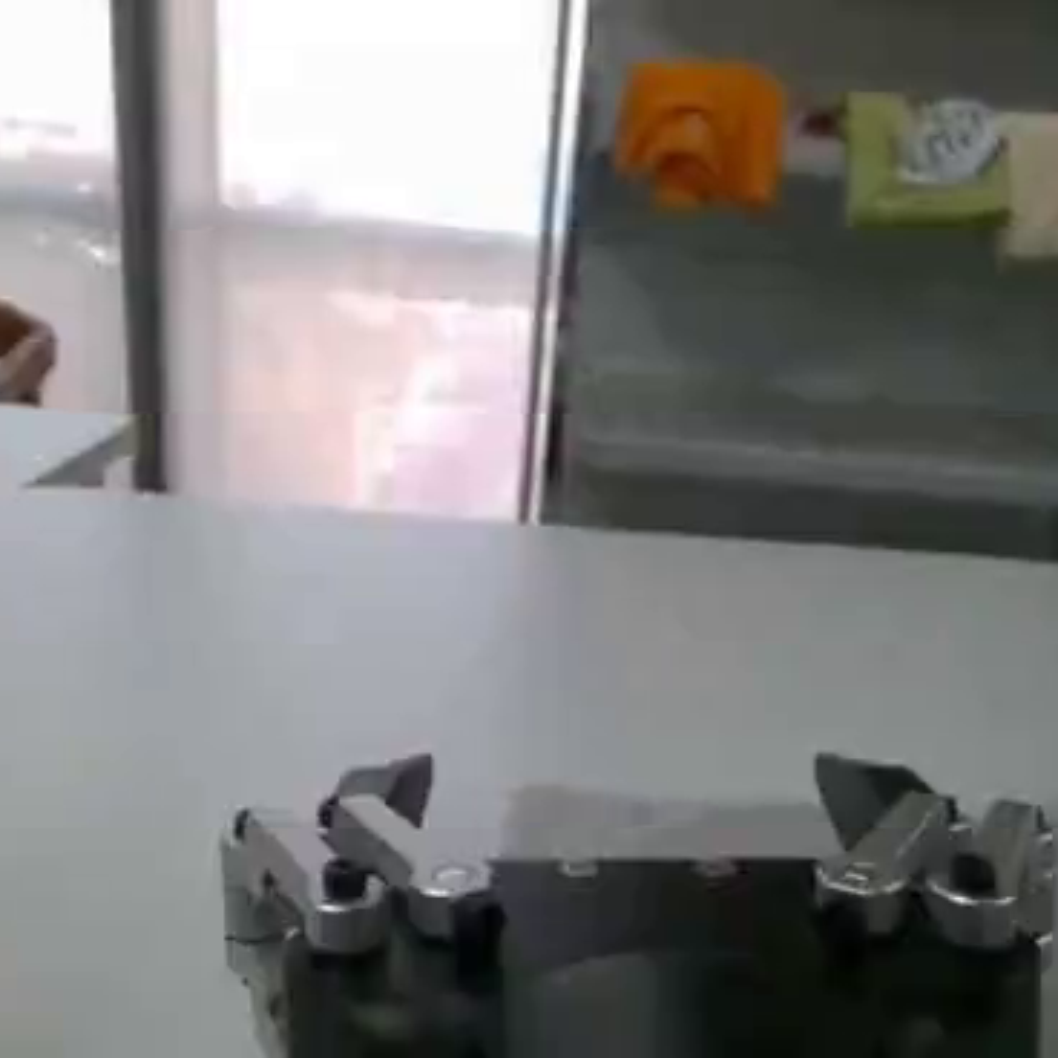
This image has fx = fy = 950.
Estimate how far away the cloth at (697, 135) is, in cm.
106.6
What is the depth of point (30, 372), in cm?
130.4
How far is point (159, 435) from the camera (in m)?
1.721
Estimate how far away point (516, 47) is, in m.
1.519
